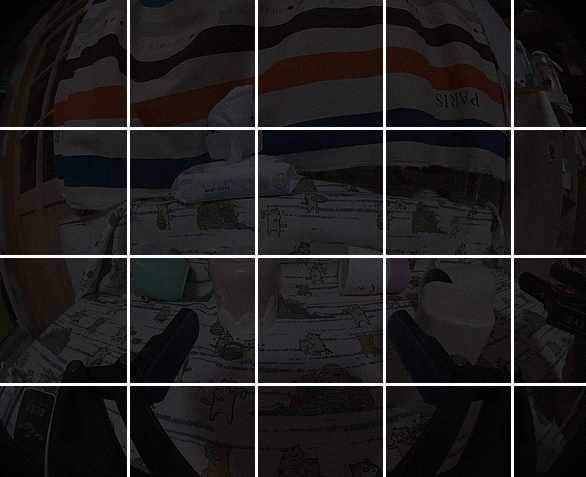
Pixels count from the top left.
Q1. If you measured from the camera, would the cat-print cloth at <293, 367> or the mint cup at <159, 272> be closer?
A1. the cat-print cloth

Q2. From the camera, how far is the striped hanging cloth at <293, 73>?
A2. 13.4 inches

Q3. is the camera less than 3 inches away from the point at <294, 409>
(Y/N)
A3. N

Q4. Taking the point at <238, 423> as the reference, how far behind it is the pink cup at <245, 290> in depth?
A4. 4.1 inches

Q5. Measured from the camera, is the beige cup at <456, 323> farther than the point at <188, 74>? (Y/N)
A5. N

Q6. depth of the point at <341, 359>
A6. 8.6 inches

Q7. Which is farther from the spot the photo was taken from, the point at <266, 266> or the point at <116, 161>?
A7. the point at <116, 161>

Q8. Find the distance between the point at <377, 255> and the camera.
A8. 13.2 inches

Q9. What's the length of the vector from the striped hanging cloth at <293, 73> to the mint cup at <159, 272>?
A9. 16.9 inches

